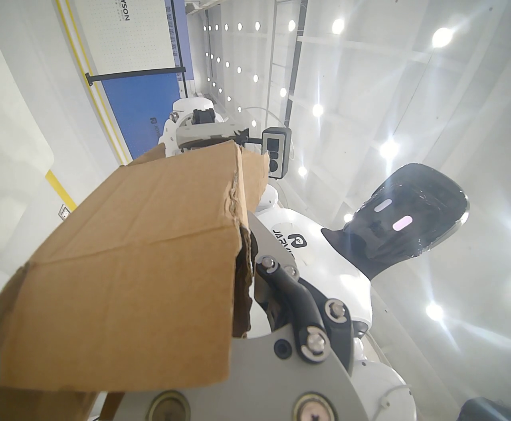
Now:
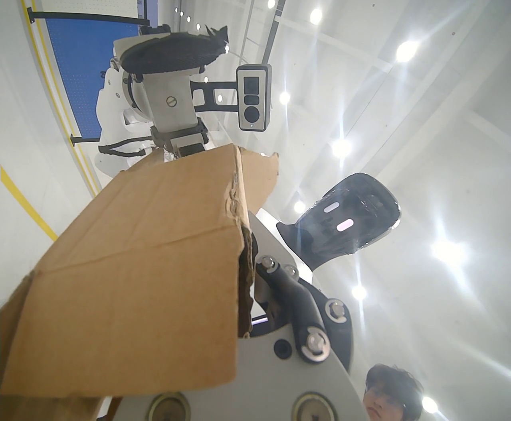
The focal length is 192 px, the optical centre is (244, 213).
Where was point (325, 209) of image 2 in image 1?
[375, 209]
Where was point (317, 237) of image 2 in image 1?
[370, 241]
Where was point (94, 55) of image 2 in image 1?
[144, 105]
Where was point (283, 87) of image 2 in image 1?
[315, 100]
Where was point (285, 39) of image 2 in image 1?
[310, 55]
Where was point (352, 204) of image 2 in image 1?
[408, 199]
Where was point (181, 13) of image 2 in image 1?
[211, 56]
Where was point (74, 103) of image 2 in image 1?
[131, 147]
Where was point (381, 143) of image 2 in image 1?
[434, 137]
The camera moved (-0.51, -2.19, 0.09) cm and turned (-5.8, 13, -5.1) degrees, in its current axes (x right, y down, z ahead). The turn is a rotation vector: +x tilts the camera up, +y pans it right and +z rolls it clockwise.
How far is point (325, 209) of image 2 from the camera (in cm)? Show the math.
Match in image 1: (375, 209)
Lens distortion: small
With the camera's turn undone = (375, 209) rotated by (5.8, -13, 5.1) degrees = (320, 200)
Disparity in y = 200 - 209 = -9 px, too small to triangulate
Depth by eye: about 44.9 cm
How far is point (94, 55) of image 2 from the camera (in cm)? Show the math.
Match in image 1: (144, 105)
Lens distortion: too large to triangulate
Depth by eye: about 192.8 cm
